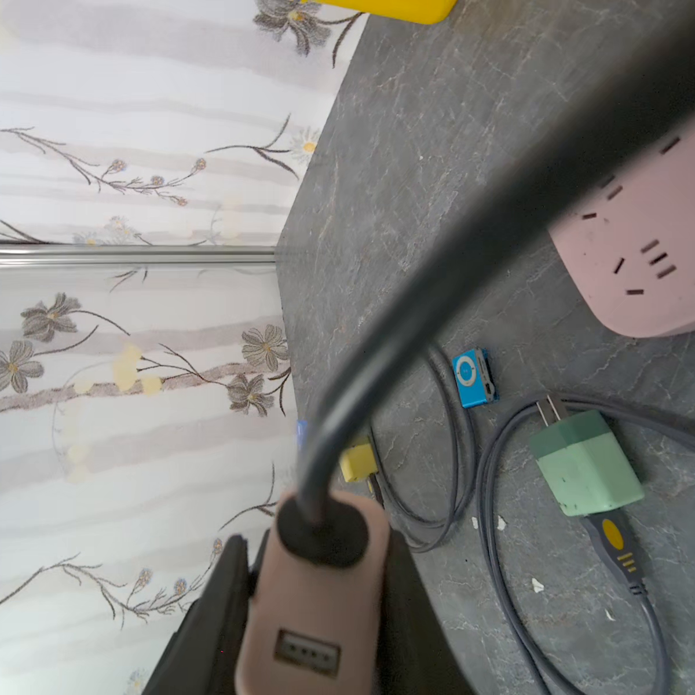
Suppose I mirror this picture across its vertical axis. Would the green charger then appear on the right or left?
left
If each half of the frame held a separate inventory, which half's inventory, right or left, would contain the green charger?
right
